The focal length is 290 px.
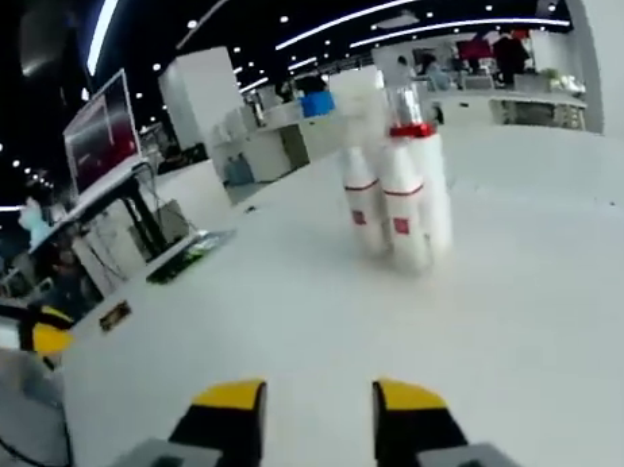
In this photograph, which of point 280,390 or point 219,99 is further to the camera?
point 219,99

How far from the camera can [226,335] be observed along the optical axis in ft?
0.821

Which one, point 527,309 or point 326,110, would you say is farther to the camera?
point 326,110

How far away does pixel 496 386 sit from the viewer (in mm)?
128

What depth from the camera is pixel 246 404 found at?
77 mm

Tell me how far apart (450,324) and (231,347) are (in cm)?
18.6

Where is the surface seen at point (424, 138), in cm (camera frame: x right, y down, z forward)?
(9.1, -7.9, 20.9)

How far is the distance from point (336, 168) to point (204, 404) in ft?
2.084

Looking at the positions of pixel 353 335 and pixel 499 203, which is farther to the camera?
pixel 499 203

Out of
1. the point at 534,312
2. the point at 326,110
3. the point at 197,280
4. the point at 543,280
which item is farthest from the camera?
the point at 326,110

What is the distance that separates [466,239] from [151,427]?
13.83 inches

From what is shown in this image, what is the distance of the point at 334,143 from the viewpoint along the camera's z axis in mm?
2920

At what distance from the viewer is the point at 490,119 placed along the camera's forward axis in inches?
67.06

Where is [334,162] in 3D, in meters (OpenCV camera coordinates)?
(0.058, -0.186, 0.725)

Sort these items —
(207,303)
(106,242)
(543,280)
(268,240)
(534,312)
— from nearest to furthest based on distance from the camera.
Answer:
(534,312) → (543,280) → (207,303) → (268,240) → (106,242)

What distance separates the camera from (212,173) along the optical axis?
2028 mm

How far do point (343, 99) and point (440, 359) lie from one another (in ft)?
0.774

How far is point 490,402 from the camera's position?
0.121m

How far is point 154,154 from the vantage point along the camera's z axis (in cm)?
462.7

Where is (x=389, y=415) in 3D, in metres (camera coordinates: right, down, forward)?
(0.026, 0.061, 0.079)

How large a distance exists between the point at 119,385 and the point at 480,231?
0.427 meters

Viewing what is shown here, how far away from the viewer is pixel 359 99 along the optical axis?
238mm

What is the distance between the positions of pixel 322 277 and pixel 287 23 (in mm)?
5556
